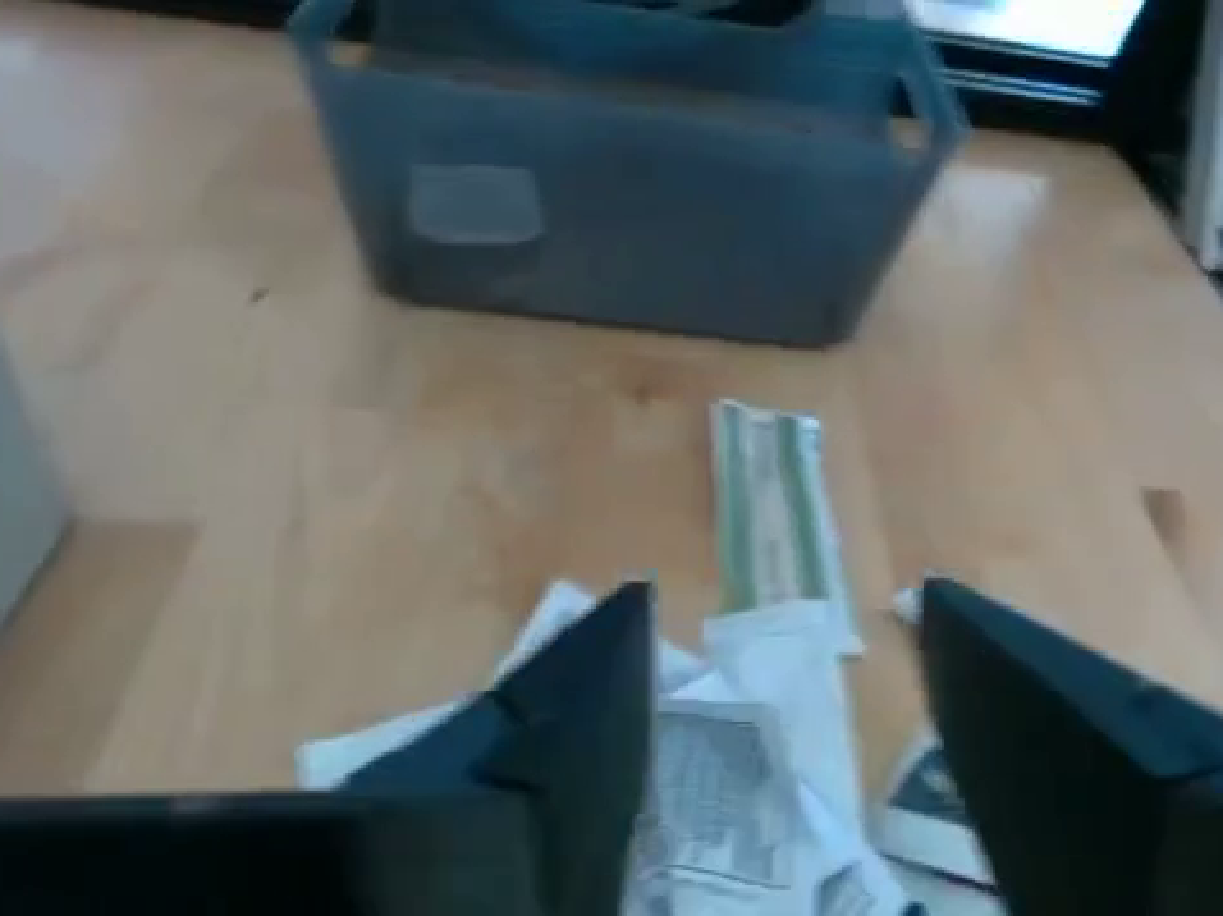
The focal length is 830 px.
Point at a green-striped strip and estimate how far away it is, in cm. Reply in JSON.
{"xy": [771, 502], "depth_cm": 24.4}
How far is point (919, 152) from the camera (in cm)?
23.9
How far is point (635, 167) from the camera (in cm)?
24.1
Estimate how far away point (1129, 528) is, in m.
0.262
